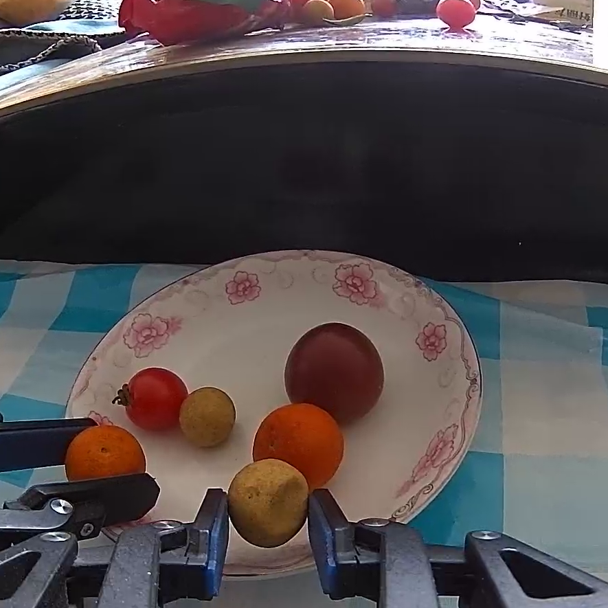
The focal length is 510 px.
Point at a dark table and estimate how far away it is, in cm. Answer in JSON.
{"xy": [336, 121], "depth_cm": 22.5}
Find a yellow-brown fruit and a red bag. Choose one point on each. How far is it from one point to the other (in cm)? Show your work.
Yellow-brown fruit: pixel (268, 503), depth ≈ 13.0 cm
Red bag: pixel (198, 5), depth ≈ 25.5 cm
Gap in the image plane ≈ 27.0 cm
Depth gap = 25.5 − 13.0 = 12.5 cm
Straight-line distance = √(gap in the image plane² + depth gap²) = √(27.0² + 12.5²) = 29.8 cm
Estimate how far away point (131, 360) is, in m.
0.25
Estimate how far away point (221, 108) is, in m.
0.23
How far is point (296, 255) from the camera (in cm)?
26.4
